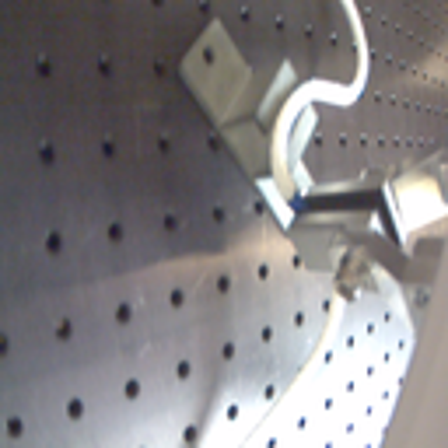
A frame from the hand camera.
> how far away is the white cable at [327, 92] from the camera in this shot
15.7 centimetres.
